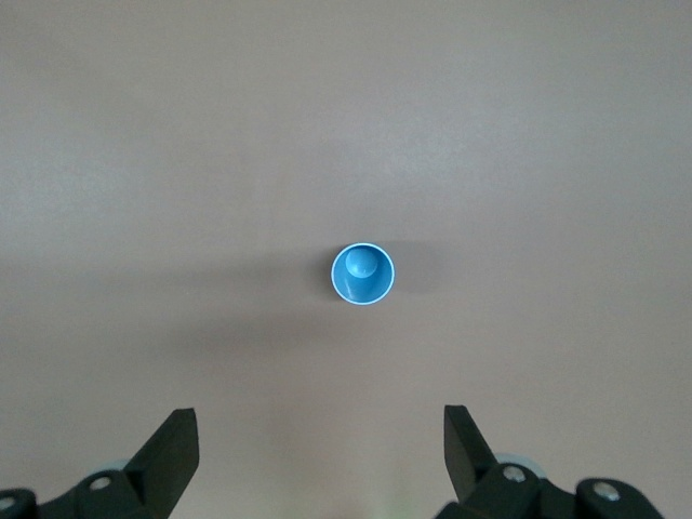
**Judge whether the surface at (373, 305) lies more than 40 centimetres away from the camera. Return a boolean.**
true

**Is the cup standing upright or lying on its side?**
Standing upright

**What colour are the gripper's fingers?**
The gripper's fingers are black.

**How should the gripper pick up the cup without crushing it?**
Grip its sides gently

**Find the distance between the cup at pixel (363, 273) and the camera. Give it in centimetres. Write numbers in words.**
sixty-two centimetres

